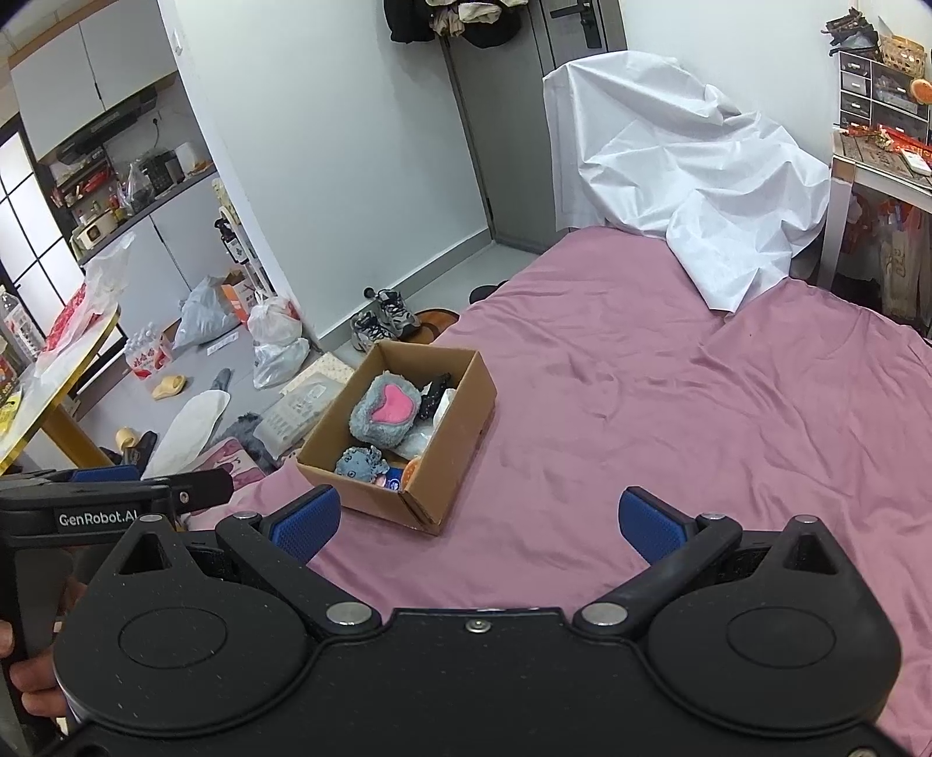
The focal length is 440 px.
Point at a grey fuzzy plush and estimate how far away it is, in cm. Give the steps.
Pixel: (383, 435)
Opposite edges: (365, 442), (408, 381)
Span in the image = √((408 - 365)² + (442 - 381)²) = 75 px
True span ≈ 8.9 cm
Depth = focal length · true span / span in the image = 440 · 8.9 / 75 = 52.2 cm
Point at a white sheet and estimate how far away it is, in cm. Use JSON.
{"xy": [655, 154], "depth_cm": 77.4}
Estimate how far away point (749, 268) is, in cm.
61.4
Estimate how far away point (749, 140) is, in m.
0.658
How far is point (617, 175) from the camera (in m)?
0.761
